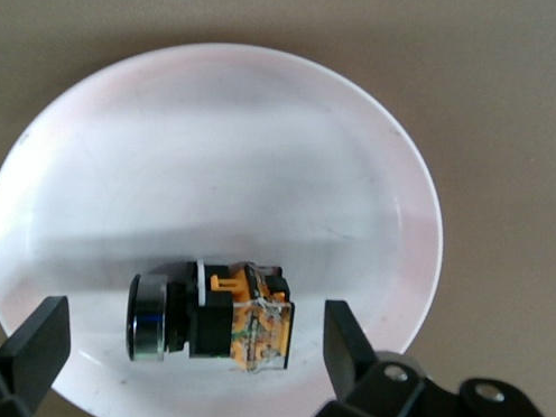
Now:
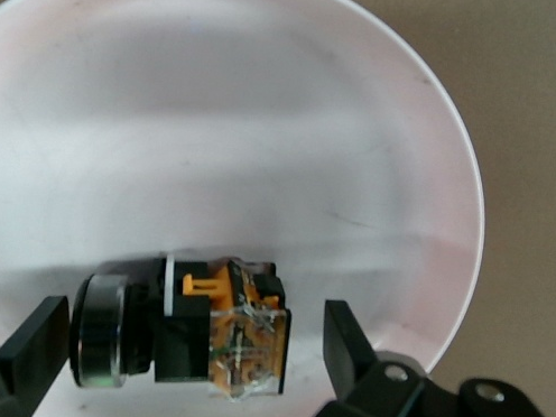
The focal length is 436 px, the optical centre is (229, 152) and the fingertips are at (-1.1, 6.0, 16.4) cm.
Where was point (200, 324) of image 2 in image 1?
[224, 313]
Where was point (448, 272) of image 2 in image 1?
[416, 277]
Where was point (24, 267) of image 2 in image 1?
[82, 266]
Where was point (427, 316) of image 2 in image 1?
[400, 311]
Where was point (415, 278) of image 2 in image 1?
[391, 281]
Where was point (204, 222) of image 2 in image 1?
[226, 233]
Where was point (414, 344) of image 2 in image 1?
[390, 334]
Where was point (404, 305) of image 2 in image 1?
[382, 302]
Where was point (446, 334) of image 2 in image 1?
[415, 325]
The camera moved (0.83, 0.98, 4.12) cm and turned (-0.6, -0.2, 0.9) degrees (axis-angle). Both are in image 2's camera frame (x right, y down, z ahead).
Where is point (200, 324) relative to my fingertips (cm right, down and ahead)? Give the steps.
Match in image 1: (224, 313)
Lens distortion: small
Corrected for the turn = (224, 313) rotated by (0.6, 0.2, -0.9) degrees = (228, 308)
Parallax in x = 228 - 200 = 28 px
Pixels from centre = 228 - 229 = -1 px
Depth = (focal length * move right - pixels from centre * move ahead) / parallax = (436 * 0.83 - (-1) * 4.12) / 28 = (361.88 - (-4.12)) / 28 = 366 / 28 = 13.1 cm
Right of the camera = (x - centre x) * depth / focal length = (200 - 229) * 13.1 / 436 = -0.9 cm
Down from the camera = (y - centre y) * depth / focal length = (324 - 152) * 13.1 / 436 = 5.2 cm
Offset = (right, down, depth) - fingertips = (-0.9, 5.2, 13.1) - (-1.1, 6.0, 16.4) = (0.2, -0.8, -3.3) cm
Would the fingertips close on that exact spot? maybe
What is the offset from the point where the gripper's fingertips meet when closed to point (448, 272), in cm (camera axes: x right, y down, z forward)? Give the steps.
Match in image 1: (416, 277)
Lens distortion: small
Corrected for the turn = (416, 277) rotated by (0.6, 0.2, -0.9) degrees = (419, 269)
Parallax in x = 419 - 448 = -29 px
Pixels from centre = 419 - 229 = 190 px
Depth = (focal length * move right - pixels from centre * move ahead) / parallax = (436 * 0.83 - 190 * 4.12) / (-29) = (361.88 - 782.8) / (-29) = -420.92 / (-29) = 14.5 cm
Right of the camera ≈ 7.4 cm
Down from the camera ≈ 4.1 cm
Offset = (right, down, depth) - fingertips = (7.4, 4.1, 14.5) - (-1.1, 6.0, 16.4) = (8.5, -1.9, -1.9) cm
Would the fingertips close on that exact spot? no
